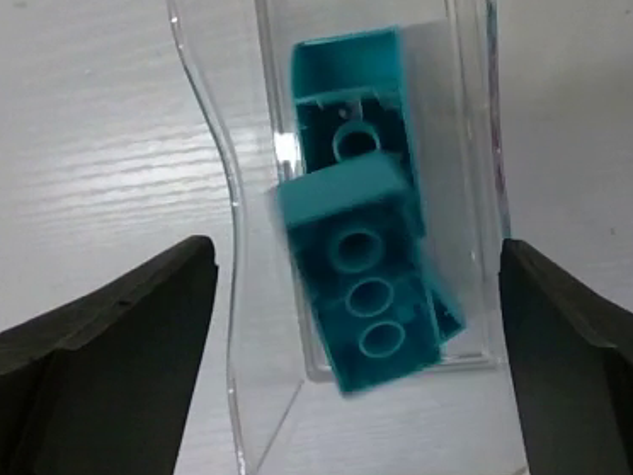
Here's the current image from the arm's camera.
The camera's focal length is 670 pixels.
Q: Could you tell me how far apart the surface at <354, 389> and the teal lego at <363, 293> really are? I need it in cm.
A: 3.2
Q: Which has the larger distance to the camera, the surface at <39, 109> or the teal lego at <363, 293>?
A: surface at <39, 109>
Q: Distance from camera to the surface at <438, 85>: does it exceed 10 cm? (Y/N)
A: Y
Q: Check: the surface at <438, 319> nearer than 27 cm to camera? (Y/N)
A: Y
Q: Is the surface at <354, 389> less than 30 cm away from where the picture was taken? (Y/N)
A: Y
Q: For this image, determine the depth of the surface at <400, 354>. I need it in cm.
A: 18.7
